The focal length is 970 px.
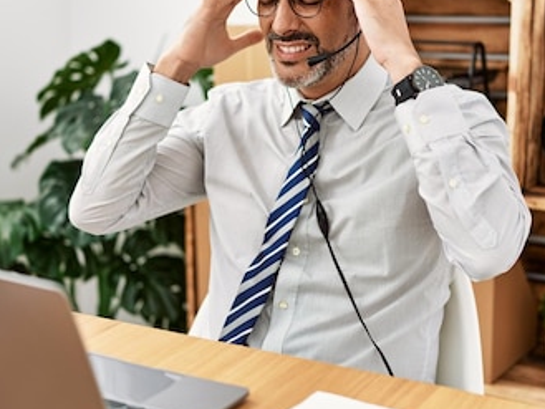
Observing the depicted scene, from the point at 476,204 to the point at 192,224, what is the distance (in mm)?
1268

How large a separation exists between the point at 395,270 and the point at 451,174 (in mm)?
241

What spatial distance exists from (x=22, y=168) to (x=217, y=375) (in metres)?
2.21

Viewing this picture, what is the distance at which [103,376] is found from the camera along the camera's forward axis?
1.19 m

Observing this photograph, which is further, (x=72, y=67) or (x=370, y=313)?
(x=72, y=67)

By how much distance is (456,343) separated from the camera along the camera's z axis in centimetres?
160

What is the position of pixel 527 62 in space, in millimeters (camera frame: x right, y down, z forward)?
(568, -318, 2179)

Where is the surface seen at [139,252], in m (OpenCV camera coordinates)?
(-0.38, 0.14, 2.78)

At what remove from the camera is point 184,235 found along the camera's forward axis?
9.04 ft

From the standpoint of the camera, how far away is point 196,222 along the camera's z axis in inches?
102

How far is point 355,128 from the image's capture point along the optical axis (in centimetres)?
168

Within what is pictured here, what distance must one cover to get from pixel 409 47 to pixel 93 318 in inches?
25.1

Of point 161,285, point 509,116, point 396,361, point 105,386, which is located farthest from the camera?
point 161,285

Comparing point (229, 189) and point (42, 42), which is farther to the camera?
point (42, 42)

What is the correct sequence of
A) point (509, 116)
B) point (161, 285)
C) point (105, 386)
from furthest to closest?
point (161, 285) → point (509, 116) → point (105, 386)

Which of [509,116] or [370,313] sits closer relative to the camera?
[370,313]

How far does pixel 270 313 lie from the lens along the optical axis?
5.39 ft

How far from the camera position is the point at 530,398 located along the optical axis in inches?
87.8

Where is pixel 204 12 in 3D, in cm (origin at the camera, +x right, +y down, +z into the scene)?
(-12, -34, 170)

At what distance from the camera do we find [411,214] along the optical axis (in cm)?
162

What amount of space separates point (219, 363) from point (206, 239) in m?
1.32

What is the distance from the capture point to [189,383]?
3.89 feet

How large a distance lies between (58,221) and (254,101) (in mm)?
1070
